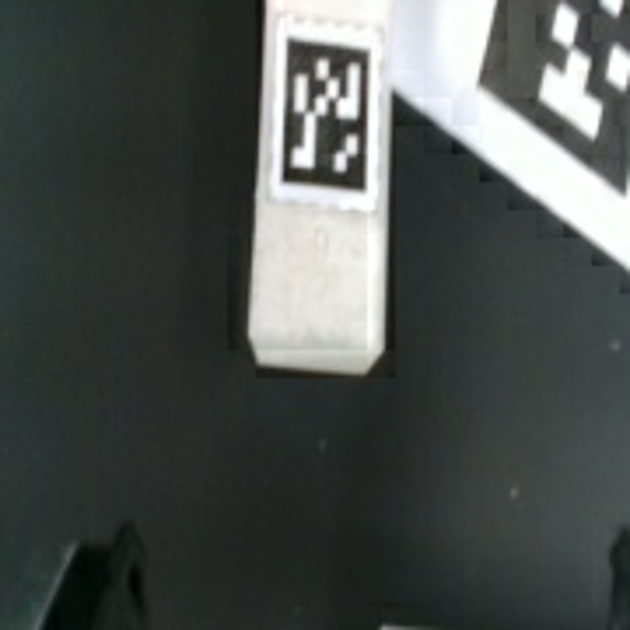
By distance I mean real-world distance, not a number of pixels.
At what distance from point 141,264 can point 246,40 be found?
45mm

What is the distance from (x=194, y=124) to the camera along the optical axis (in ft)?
0.505

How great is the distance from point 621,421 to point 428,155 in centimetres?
6.8

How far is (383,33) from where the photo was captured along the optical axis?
0.127 m

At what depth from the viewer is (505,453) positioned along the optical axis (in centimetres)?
15.0

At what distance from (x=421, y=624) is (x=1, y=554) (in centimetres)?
10.7

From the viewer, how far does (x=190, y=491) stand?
146 millimetres

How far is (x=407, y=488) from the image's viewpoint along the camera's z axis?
148mm

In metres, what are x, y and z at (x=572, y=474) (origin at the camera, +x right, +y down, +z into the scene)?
(0.071, 0.025, 0.150)

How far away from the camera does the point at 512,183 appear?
156 millimetres

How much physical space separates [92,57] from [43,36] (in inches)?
0.53

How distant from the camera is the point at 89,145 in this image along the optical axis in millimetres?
152

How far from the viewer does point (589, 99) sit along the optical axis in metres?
0.159

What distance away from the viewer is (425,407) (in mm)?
150

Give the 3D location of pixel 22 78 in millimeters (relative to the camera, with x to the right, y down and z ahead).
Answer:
(-79, -36, 153)

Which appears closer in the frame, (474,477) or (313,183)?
(313,183)

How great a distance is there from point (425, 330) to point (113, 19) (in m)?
0.099

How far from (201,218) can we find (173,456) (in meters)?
0.036

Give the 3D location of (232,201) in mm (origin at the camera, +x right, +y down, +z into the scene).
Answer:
(-23, -18, 153)

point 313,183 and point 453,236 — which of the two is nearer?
point 313,183

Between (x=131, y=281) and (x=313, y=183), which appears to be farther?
(x=131, y=281)
